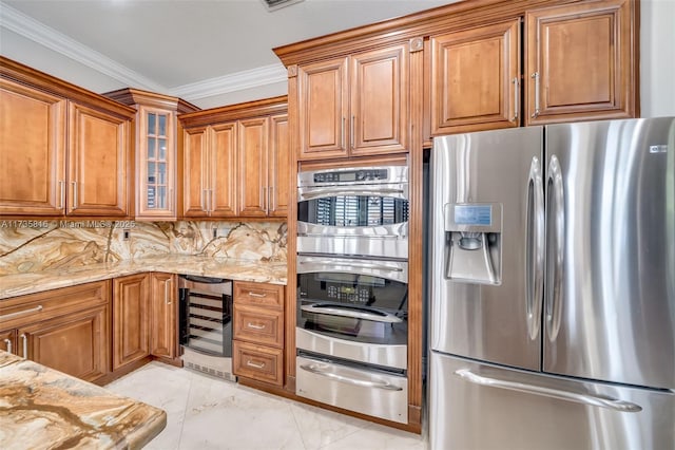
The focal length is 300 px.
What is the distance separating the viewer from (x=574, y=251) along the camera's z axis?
126 cm

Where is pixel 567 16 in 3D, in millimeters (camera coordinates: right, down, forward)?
(1162, -1050, 1512)

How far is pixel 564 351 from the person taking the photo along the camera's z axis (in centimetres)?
129

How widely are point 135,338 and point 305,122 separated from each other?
88.5 inches

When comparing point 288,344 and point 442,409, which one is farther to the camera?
point 288,344

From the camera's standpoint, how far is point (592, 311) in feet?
4.09

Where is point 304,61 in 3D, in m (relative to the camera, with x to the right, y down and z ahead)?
(-0.22, -1.10, 2.02)

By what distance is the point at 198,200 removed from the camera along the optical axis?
2.88 meters

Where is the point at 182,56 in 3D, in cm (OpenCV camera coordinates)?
(-142, -155, 276)

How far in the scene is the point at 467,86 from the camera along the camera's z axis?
66.3 inches

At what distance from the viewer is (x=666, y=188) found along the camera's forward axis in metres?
1.16

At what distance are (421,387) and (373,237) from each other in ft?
3.06

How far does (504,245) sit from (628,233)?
0.44 m

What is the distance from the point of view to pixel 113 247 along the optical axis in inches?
114

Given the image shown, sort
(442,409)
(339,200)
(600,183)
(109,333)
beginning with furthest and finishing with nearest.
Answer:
(109,333) → (339,200) → (442,409) → (600,183)

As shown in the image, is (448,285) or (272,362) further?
(272,362)

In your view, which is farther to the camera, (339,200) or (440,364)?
(339,200)

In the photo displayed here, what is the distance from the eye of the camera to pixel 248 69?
118 inches

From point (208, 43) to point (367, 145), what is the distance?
1.81m

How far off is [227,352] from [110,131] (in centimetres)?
211

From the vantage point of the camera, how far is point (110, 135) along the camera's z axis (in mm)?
2564

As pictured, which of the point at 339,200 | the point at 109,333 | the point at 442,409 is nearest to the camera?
the point at 442,409

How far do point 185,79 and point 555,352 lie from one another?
12.6ft
